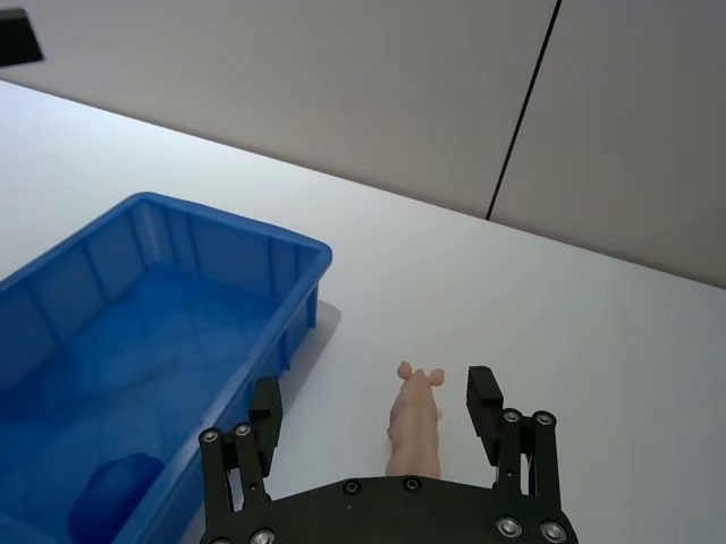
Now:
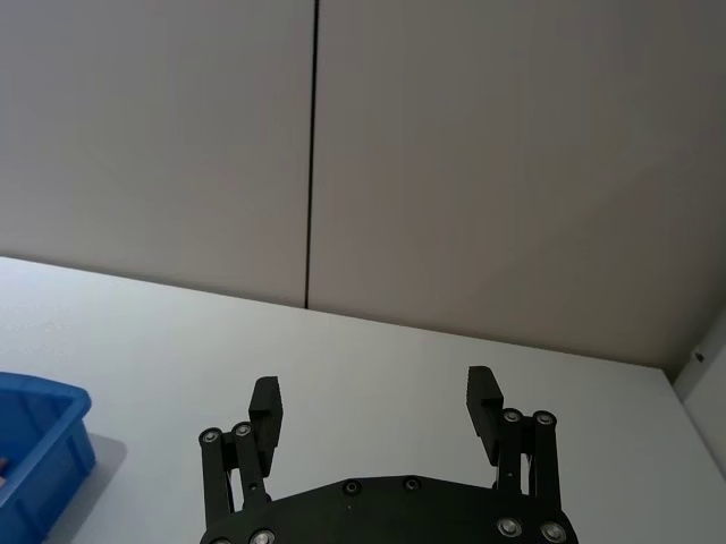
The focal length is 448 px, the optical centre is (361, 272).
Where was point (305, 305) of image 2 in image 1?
[488, 216]
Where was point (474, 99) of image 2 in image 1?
out of view
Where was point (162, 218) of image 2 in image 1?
[362, 111]
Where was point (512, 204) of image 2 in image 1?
out of view
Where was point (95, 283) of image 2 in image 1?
[286, 172]
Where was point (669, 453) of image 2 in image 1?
out of view
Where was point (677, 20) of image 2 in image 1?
out of view
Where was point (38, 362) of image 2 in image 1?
hidden
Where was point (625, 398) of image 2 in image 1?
out of view
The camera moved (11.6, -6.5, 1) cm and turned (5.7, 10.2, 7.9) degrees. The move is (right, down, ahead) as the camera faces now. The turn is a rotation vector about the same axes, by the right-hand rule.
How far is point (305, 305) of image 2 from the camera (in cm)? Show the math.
Match in image 1: (488, 216)
Lens distortion: small
Corrected for the turn = (488, 216) rotated by (-5.7, -10.2, -7.9) degrees = (399, 251)
Disparity in x = 399 − 305 = 94 px
Pixels from centre = 399 − 361 = 38 px
Depth = (focal length × move right − pixels from centre × move ahead) ÷ disparity = (448 × 11.6 − 38 × 1) ÷ 94 = (5196.8 − 38) ÷ 94 = 5158.8 ÷ 94 = 54.9 cm
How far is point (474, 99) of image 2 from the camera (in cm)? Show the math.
Match in image 1: out of view, so can't triangulate
Depth by eye ≈ 39.7 cm
